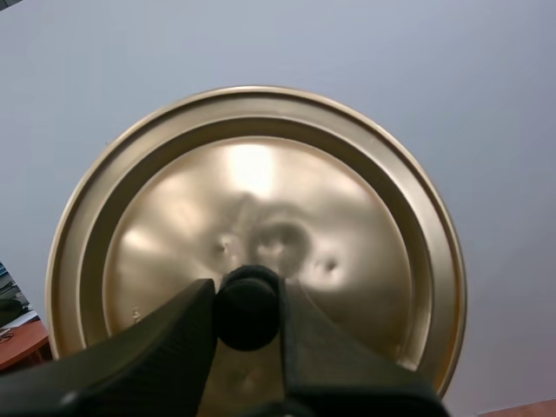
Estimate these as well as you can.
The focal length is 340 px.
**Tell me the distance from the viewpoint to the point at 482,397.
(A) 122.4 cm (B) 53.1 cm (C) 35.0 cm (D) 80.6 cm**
(B)

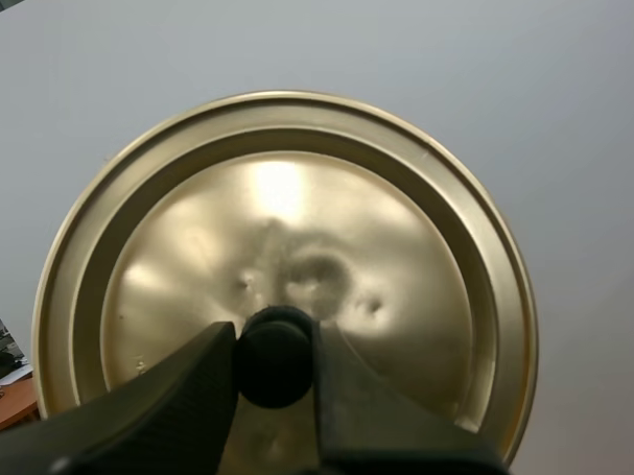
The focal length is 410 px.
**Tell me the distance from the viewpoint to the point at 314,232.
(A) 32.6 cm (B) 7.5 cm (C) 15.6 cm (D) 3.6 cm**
(C)

